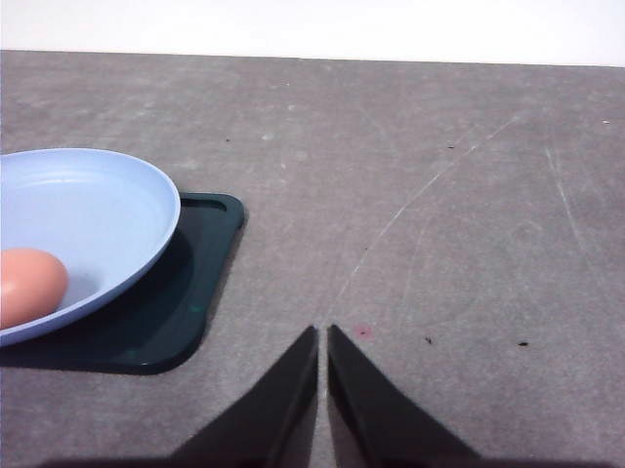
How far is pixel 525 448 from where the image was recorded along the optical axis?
0.206m

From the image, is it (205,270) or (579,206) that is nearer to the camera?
(205,270)

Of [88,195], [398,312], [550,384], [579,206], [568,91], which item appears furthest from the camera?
[568,91]

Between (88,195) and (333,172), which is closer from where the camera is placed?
(88,195)

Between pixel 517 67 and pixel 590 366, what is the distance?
21.70 inches

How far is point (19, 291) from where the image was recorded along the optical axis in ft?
0.732

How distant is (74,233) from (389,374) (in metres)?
0.237

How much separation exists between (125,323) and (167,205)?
92 mm

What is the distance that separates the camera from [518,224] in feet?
1.137

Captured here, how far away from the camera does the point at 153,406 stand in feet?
0.719

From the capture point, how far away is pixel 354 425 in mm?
75

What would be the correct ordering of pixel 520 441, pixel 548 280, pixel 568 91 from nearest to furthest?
pixel 520 441
pixel 548 280
pixel 568 91

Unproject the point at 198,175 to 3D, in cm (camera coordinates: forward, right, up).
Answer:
(39.7, -11.0, 5.1)

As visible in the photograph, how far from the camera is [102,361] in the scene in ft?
0.761

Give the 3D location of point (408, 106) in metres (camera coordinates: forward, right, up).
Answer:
(0.537, 0.106, 0.153)

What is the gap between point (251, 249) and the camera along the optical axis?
1.040ft

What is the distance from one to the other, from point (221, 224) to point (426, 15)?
494 millimetres

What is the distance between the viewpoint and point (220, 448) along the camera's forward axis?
2.65 inches

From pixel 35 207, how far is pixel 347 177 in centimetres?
24.9

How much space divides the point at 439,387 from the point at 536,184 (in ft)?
0.800

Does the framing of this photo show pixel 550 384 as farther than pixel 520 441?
Yes

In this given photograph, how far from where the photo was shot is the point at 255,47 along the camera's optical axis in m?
0.680

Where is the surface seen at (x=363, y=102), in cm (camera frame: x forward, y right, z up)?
(54.6, 5.3, 16.1)
